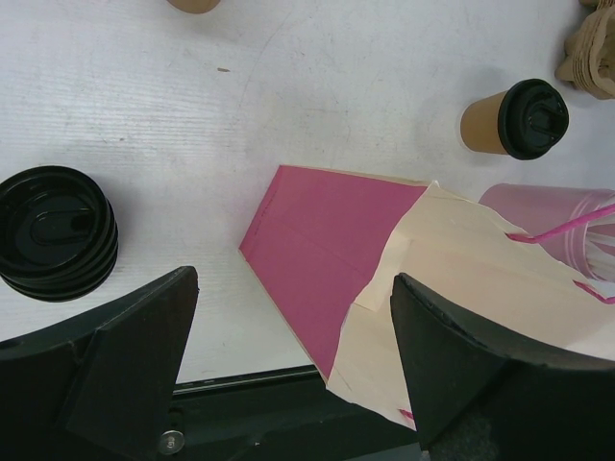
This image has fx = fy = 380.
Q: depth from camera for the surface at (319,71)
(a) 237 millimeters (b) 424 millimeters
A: (b) 424 millimeters
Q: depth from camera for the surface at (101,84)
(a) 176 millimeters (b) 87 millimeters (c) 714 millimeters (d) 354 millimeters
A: (d) 354 millimeters
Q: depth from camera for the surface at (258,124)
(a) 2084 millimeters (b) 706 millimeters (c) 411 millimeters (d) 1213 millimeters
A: (c) 411 millimeters
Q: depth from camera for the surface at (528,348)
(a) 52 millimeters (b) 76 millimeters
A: (b) 76 millimeters
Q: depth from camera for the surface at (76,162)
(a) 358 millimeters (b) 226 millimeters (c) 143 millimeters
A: (a) 358 millimeters
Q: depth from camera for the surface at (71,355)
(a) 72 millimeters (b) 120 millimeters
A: (a) 72 millimeters
